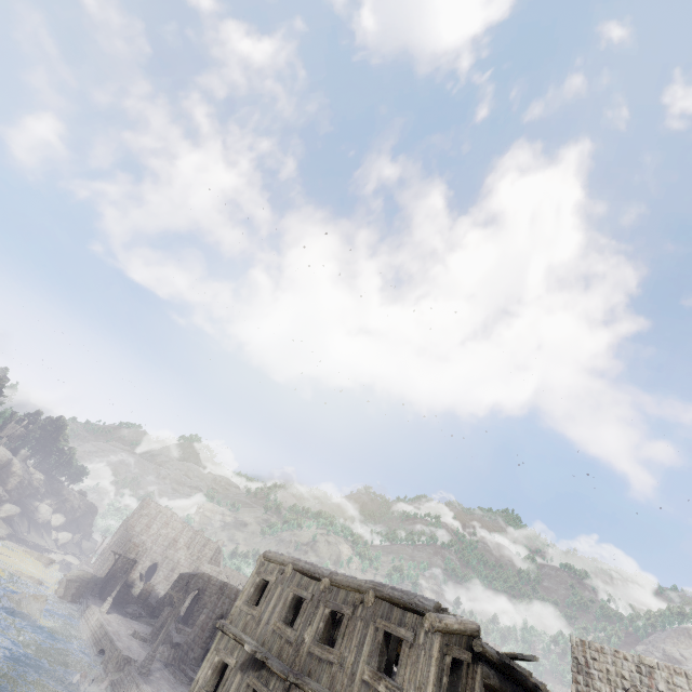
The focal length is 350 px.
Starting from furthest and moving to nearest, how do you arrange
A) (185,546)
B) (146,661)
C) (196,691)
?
(185,546) → (146,661) → (196,691)

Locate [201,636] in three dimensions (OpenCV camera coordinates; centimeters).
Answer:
(-1262, 2538, 3025)

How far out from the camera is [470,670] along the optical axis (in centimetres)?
984

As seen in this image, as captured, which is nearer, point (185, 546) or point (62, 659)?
point (62, 659)

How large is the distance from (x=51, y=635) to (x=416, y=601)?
123 feet

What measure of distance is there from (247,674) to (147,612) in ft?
148

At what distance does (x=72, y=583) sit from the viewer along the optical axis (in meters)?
43.3

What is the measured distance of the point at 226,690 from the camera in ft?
39.0

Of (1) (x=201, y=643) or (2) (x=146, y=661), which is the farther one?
(1) (x=201, y=643)

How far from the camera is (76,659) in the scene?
26.9 metres

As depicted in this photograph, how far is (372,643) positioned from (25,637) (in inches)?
1340

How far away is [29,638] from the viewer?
1070 inches

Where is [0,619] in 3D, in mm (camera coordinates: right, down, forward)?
(-27254, 21539, 27297)

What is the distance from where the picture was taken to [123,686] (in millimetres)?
23250

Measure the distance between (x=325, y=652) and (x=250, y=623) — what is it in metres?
4.27

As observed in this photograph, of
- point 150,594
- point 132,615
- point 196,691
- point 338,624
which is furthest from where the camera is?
point 150,594

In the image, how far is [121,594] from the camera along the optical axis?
43875 millimetres

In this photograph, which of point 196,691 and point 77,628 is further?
point 77,628

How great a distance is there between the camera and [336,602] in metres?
11.6

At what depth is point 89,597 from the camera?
4094 centimetres

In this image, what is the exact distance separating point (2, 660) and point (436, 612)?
1215 inches

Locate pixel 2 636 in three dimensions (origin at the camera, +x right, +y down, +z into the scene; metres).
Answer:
(-25.46, 21.53, 25.66)

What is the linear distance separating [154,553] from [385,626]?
7050cm
